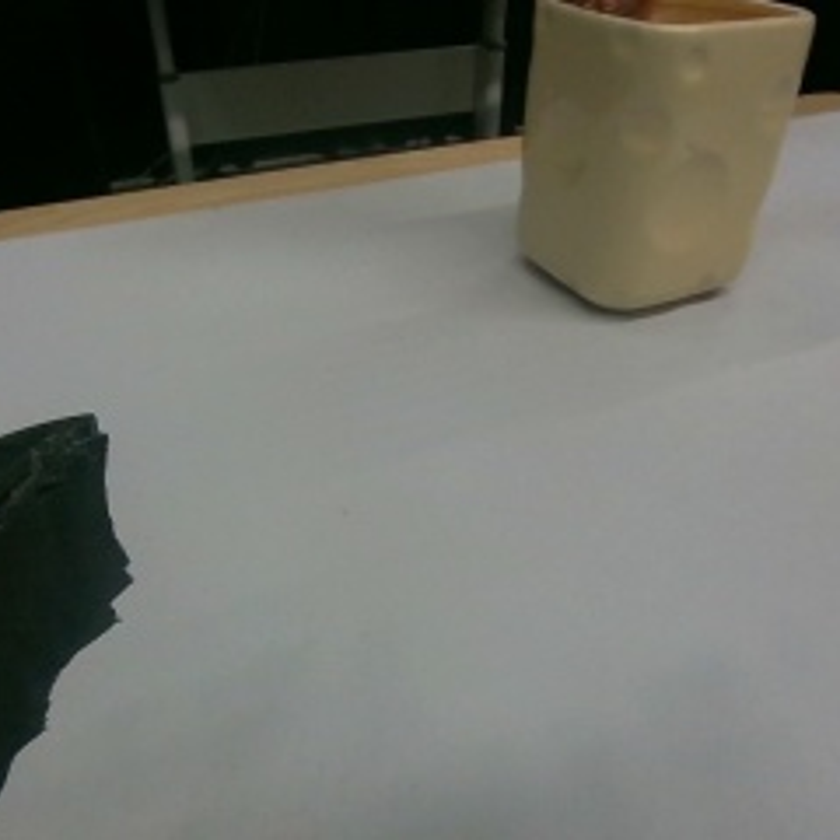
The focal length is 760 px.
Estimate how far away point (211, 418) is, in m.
0.26
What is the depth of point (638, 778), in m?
0.16
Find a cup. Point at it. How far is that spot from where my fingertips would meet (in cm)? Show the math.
Where the fingertips would meet: at (477, 471), depth ≈ 11.4 cm
Cup: at (656, 148), depth ≈ 27.1 cm
Forward = object depth - fingertip depth = 27.1 - 11.4 = 15.7 cm
Right of the fingertips ≈ 7.7 cm
Down from the fingertips ≈ -10.5 cm
Straight-line distance = √(forward² + right² + down²) = √(15.7² + 7.7² + (-10.5)²) = 20.4 cm
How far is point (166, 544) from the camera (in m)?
0.21
